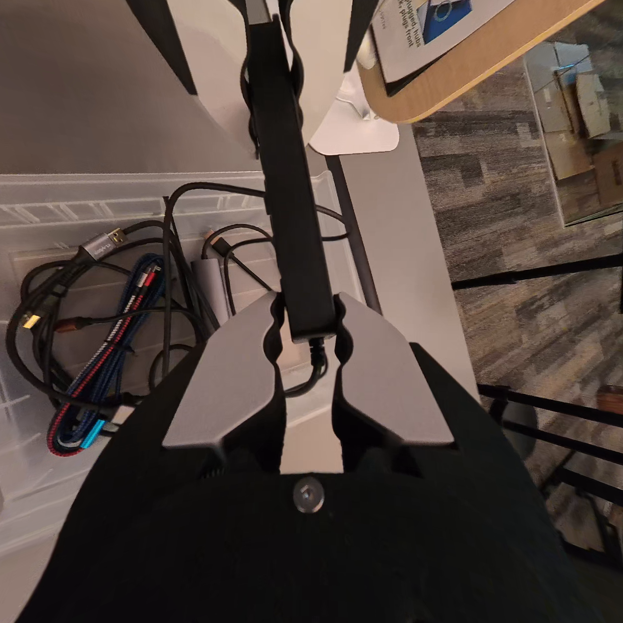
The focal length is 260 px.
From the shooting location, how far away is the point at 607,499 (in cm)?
152.0

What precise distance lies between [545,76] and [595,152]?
818mm

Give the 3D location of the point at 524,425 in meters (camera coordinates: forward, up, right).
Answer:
(1.549, -0.667, 1.253)

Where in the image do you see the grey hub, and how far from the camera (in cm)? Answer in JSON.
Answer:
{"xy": [209, 282], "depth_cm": 27.8}

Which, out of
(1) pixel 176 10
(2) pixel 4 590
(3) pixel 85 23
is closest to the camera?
(1) pixel 176 10

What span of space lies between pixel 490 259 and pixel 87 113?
1.909 m

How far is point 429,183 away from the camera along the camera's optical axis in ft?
4.750

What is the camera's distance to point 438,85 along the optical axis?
0.204m

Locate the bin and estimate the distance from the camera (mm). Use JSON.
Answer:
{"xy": [66, 207], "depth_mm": 191}

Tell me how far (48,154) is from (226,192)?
0.579 ft

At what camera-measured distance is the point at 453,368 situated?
0.444 metres

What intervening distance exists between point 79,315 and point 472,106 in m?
2.244

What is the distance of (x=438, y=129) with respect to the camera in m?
1.498

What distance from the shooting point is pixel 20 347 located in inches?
8.70

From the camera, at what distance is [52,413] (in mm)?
231

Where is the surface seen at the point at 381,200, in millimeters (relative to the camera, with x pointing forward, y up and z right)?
(400, 169, 106)

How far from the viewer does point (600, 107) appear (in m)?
2.249

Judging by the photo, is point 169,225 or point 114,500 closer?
point 114,500

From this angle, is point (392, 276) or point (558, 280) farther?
point (558, 280)
